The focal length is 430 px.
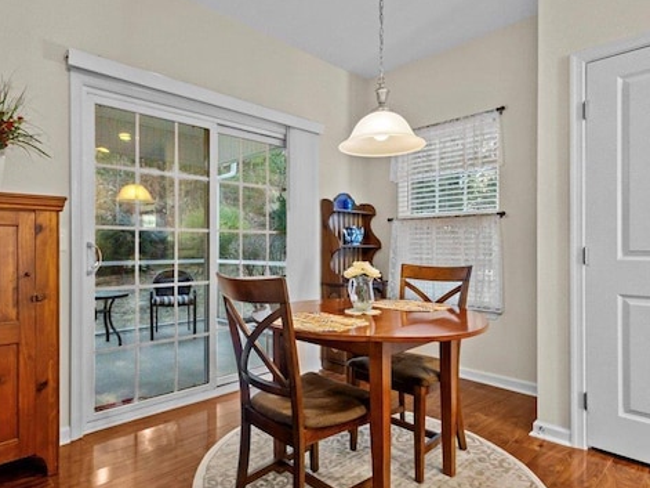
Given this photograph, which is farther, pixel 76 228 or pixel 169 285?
pixel 169 285

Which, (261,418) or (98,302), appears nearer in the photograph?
(261,418)

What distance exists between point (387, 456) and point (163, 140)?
95.2 inches

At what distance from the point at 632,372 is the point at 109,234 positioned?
3109 millimetres

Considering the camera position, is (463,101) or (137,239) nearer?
(137,239)

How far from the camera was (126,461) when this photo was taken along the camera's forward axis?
217 centimetres

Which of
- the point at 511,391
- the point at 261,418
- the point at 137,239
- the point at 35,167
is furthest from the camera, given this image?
the point at 511,391

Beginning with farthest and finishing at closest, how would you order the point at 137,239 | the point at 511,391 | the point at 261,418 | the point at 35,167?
the point at 511,391
the point at 137,239
the point at 35,167
the point at 261,418

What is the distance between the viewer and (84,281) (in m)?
2.47

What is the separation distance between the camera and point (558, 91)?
271cm

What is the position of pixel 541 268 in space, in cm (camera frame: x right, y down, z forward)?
(132, 15, 277)

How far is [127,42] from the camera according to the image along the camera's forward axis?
8.76 feet

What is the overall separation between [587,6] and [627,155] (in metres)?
0.90

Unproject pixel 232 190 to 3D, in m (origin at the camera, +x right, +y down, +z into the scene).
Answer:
(-0.76, -0.44, 3.41)

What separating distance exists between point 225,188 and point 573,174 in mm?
2344

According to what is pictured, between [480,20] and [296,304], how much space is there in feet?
8.82

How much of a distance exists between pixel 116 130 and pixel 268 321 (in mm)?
1884

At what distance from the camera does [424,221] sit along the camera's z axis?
4.07 m

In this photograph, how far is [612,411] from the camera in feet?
8.16

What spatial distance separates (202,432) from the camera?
8.44 feet

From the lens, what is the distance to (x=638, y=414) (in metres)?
2.42

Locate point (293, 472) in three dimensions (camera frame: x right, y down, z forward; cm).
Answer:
(-12, 85, 159)

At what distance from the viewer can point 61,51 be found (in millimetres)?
2364
